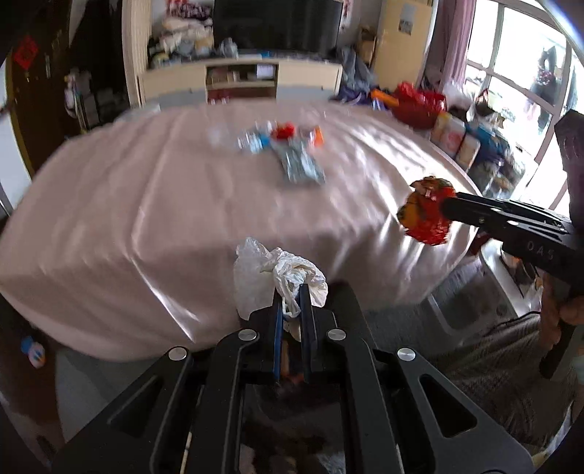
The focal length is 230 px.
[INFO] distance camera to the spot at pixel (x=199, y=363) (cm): 6.4
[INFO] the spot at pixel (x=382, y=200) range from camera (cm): 28.4
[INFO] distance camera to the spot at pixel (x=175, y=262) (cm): 20.8
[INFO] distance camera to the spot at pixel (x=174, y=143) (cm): 34.5
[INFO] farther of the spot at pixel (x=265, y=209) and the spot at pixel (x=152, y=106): spot at pixel (x=152, y=106)
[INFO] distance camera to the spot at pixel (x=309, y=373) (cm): 6.2
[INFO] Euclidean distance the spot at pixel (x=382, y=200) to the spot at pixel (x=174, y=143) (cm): 36.2
